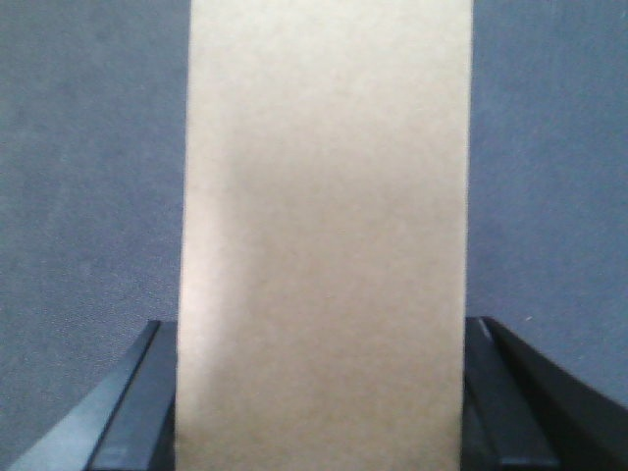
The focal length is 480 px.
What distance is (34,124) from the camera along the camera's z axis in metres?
0.397

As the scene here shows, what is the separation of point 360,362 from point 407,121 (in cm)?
4.1

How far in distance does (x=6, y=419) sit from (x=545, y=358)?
37.3 centimetres

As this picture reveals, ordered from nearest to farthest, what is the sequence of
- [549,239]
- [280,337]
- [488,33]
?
[280,337] < [549,239] < [488,33]

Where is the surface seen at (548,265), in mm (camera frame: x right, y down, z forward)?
(157, 31, 321)

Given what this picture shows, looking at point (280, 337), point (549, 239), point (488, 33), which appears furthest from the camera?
point (488, 33)

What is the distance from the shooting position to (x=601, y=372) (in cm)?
30.1

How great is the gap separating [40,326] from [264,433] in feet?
1.086

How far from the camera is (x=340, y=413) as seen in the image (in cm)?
8.0

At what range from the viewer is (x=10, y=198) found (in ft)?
1.248

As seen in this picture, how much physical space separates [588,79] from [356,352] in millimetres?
353

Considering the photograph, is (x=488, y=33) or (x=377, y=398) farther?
(x=488, y=33)

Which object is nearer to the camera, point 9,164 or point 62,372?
point 62,372

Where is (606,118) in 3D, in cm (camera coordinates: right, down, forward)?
(20.8, -7.1, 34.1)

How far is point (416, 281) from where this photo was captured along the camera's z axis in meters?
0.080

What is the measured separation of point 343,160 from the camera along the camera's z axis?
0.080 m

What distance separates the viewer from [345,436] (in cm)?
8.0

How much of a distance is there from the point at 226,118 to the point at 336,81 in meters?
0.019

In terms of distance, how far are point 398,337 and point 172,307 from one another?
289 millimetres

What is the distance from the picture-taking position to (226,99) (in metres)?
0.080

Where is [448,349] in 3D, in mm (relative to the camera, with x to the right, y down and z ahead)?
(23, 22, 81)

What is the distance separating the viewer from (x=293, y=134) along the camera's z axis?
80 mm
